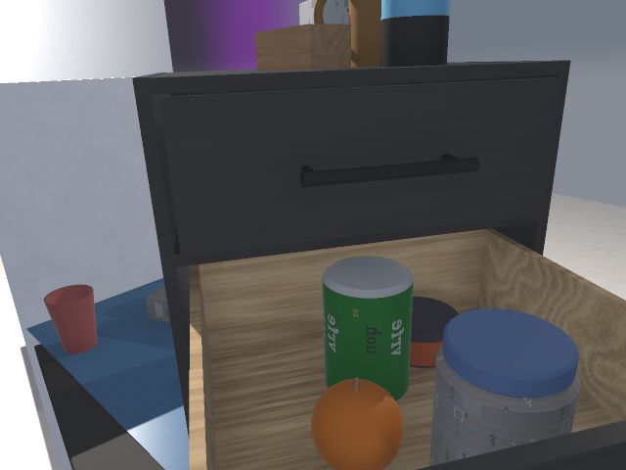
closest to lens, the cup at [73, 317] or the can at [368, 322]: can
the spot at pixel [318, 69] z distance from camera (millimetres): 413
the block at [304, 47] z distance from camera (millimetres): 410
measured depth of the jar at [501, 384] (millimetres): 246
